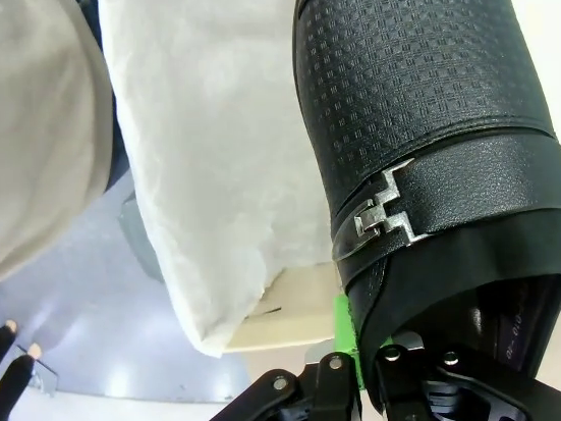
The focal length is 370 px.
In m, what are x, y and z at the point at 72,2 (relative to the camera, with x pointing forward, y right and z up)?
(0.327, -0.238, 0.236)

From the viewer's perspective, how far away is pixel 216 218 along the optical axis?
293 millimetres

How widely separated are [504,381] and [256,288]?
230 millimetres

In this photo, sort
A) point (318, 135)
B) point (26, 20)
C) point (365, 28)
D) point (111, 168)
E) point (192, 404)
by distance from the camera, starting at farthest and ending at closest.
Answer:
point (192, 404) → point (111, 168) → point (26, 20) → point (318, 135) → point (365, 28)

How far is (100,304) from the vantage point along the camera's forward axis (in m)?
1.562

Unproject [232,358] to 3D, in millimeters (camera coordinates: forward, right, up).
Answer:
(1600, -225, -675)

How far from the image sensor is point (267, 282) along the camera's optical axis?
31.4cm

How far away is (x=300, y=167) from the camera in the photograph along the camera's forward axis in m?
0.325

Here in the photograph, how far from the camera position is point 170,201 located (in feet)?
0.763

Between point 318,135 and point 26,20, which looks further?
point 26,20

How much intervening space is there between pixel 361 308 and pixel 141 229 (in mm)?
908

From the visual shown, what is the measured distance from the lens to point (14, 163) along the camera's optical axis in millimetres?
273

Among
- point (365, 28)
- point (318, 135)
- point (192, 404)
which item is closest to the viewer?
point (365, 28)

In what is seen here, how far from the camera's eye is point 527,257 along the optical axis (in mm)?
84

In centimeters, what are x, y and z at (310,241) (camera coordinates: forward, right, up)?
(34.6, 2.8, -2.9)

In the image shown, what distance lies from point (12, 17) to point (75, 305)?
1665mm

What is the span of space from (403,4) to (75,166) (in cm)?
35.5

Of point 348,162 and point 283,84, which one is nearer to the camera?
point 348,162

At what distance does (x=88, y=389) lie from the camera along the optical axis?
184.8 centimetres

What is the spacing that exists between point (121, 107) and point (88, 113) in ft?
0.609

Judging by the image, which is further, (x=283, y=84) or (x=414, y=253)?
(x=283, y=84)

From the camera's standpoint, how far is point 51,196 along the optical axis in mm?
330

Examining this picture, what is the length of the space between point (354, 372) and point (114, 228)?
146.4 centimetres
